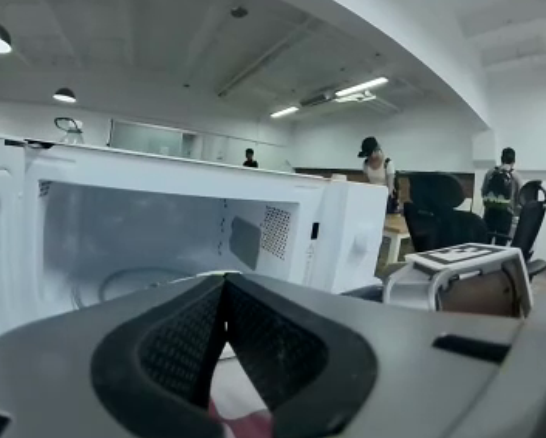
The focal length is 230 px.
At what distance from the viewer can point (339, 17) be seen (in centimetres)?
123.6

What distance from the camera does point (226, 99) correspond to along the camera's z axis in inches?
183.46

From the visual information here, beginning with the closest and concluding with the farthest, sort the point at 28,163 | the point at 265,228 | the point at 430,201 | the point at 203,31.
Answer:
1. the point at 28,163
2. the point at 265,228
3. the point at 430,201
4. the point at 203,31

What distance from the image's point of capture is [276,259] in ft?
1.091

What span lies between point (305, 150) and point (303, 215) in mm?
5246

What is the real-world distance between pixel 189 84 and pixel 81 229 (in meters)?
4.980

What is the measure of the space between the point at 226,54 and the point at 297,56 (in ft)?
3.954

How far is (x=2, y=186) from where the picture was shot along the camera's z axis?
0.292ft

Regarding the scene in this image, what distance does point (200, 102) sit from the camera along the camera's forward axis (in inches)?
174.14

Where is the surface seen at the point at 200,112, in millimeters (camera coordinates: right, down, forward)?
(-1523, -2274, 4471)

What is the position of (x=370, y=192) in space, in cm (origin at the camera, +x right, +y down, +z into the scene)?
(13.0, -3.1, 31.4)

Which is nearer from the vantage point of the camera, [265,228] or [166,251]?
[265,228]

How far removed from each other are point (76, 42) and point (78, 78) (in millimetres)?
986

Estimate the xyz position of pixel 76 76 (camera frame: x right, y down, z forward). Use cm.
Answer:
(-393.0, -272.1, 302.8)

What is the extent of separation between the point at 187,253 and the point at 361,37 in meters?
1.936

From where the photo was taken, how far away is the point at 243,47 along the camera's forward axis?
3.000 m

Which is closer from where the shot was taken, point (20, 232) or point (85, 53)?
point (20, 232)

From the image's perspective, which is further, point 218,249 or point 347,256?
point 218,249

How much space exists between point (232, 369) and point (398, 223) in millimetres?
1765

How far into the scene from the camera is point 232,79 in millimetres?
4026

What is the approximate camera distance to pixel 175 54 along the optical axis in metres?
3.113

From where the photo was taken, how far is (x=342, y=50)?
2.955 m

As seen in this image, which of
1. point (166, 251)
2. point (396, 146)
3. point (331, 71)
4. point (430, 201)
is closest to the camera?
point (166, 251)
